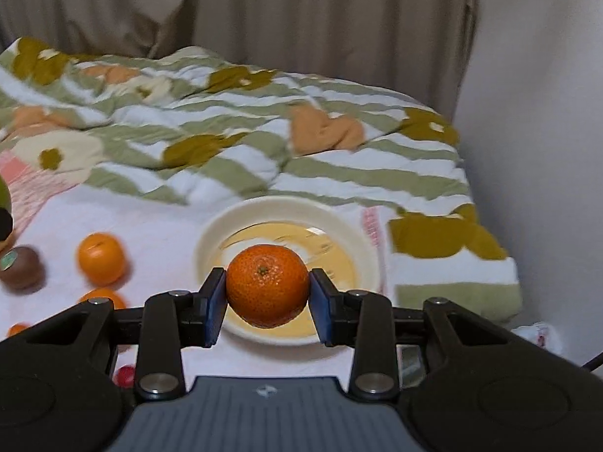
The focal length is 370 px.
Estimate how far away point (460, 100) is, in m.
1.25
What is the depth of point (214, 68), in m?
1.31
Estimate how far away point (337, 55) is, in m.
1.43
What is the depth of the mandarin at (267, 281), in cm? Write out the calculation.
Physical span ≈ 3.2 cm
Endpoints: (267, 244), (267, 328)
Span in pixels = 328 - 244 = 84 px
Depth = focal length × physical span / span in pixels = 370 × 3.2 / 84 = 14.1 cm
